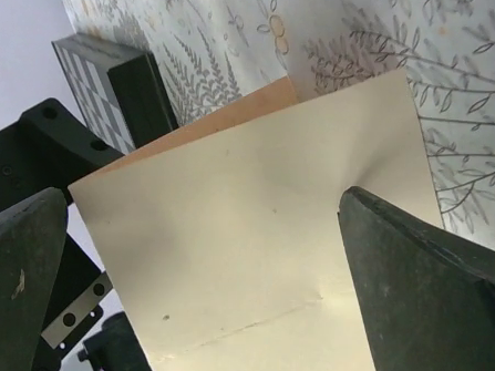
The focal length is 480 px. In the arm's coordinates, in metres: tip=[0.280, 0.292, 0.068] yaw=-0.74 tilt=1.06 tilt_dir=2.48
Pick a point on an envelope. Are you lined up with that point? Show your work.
Envelope: at (209, 217)
Going straight down, the gripper lands at: (238, 178)
Offset right in the image ≈ 0.002 m
Offset up in the image ≈ -0.013 m
Image right, in the arm's axes = (cos(yaw), sin(yaw)) = (cos(-0.74), sin(-0.74)) = (0.738, -0.674)
Image up, in the arm's axes = (-sin(yaw), cos(yaw)) = (0.674, 0.738)
Move = offset right * image right + offset up * image up = 0.002 * (0.738, -0.674) + (-0.013) * (0.674, 0.738) = (-0.007, -0.011) m
New position = tip + move = (0.280, 0.292) + (-0.007, -0.011) = (0.273, 0.281) m
Length of the move = sqrt((-0.007)^2 + (-0.011)^2) = 0.013 m
Lined up (within 0.02 m)? 0.013 < 0.02, so yes
